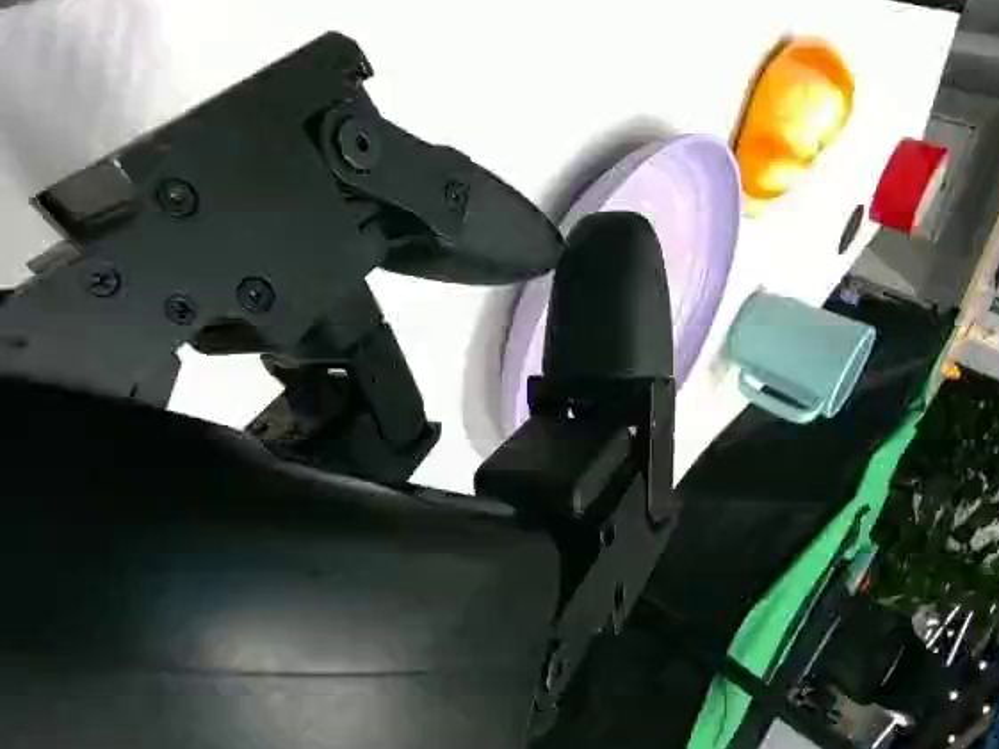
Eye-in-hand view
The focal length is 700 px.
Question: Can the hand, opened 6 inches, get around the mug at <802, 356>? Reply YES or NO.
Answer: YES.

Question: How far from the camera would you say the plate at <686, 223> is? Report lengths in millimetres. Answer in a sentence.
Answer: The plate at <686, 223> lies at roughly 392 millimetres from the camera.

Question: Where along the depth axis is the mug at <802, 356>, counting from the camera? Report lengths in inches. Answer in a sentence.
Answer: In this image, the depth of the mug at <802, 356> is roughly 21 inches.

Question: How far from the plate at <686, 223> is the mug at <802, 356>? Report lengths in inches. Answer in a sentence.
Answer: A straight line from the mug at <802, 356> to the plate at <686, 223> would be 7 inches long.

